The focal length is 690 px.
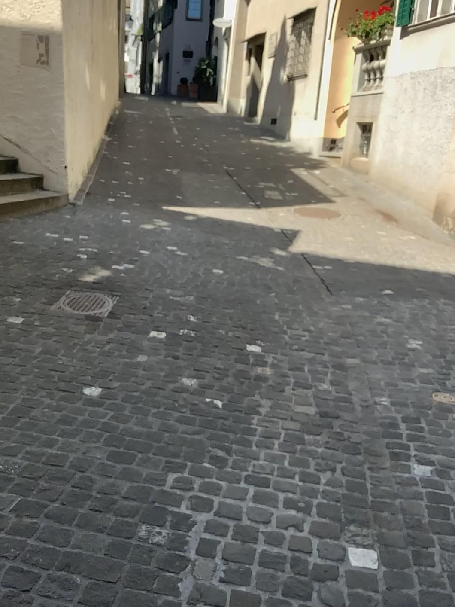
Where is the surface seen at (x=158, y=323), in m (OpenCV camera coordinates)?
(-0.44, 0.13, 4.33)

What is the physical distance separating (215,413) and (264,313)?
5.82 ft

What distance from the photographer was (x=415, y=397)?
3636mm

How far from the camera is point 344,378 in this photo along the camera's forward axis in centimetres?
383

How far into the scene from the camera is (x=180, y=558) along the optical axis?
2118 mm

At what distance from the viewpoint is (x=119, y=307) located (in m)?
4.56

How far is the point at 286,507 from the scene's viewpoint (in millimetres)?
2467

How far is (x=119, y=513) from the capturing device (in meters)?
2.31

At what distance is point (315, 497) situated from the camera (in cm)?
256

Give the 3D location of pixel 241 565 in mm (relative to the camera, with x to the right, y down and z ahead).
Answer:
(45, 819, 2124)

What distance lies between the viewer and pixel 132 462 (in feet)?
8.69

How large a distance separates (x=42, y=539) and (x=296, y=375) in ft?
6.42

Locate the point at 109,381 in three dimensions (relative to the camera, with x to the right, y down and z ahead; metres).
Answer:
(-0.58, 0.38, 3.36)

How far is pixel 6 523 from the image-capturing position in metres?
2.18
